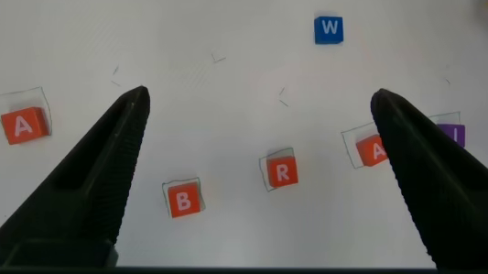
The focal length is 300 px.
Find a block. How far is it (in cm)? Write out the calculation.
Location: (24, 122)
Edge pixels: (20, 110), (29, 140)
Apparent span = √((29 − 20)² + (140 − 110)²) = 31 px
True span ≈ 2.9 cm
Depth = focal length × true span ÷ apparent span = 300 × 2.9 ÷ 31 = 28.1 cm
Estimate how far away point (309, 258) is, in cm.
33.9
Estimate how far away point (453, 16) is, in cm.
39.2
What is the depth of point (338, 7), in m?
0.360
